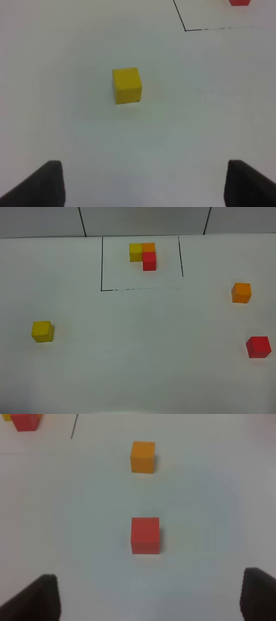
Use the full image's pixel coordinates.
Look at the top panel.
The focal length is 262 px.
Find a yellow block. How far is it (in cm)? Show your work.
Location: (127, 84)
Edges: (126, 68), (129, 102)
Size in the image = sqrt((129 - 126)^2 + (102 - 68)^2) = 34 px
Actual size ≈ 5.4 cm
Distance from the camera = focal length * actual size / size in the image = 262 * 5.4 / 34 = 41.6 cm
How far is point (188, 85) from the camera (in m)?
0.440
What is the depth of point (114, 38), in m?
0.494
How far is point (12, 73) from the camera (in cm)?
43.7
